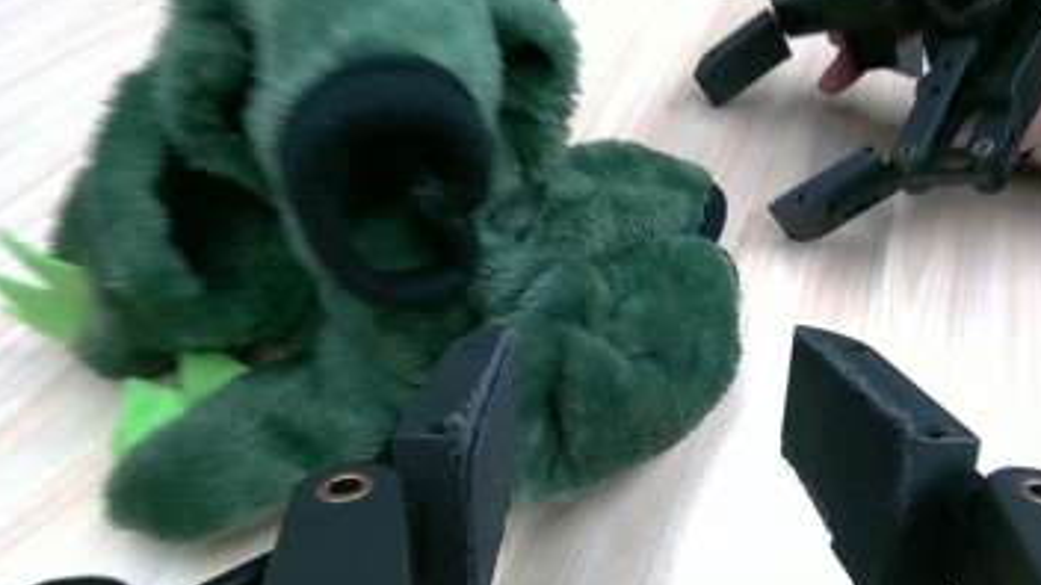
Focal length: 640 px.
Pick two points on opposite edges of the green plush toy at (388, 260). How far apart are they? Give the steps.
True span ≈ 16.2 cm
Edge pixels: (66, 260), (728, 260)
Apparent span = 728 - 66 = 662 px
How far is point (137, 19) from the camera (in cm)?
27.1
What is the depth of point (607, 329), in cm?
16.1
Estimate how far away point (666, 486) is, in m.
0.176
